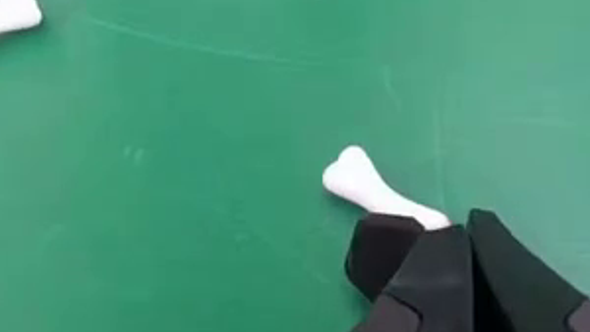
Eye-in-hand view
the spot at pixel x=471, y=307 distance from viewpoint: 7 cm.
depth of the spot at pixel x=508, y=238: 9 cm.
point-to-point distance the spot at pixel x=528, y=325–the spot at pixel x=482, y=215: 4 cm.
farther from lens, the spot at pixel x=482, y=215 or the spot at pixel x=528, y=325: The spot at pixel x=482, y=215.
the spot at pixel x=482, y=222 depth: 10 cm.
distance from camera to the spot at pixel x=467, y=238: 9 cm.
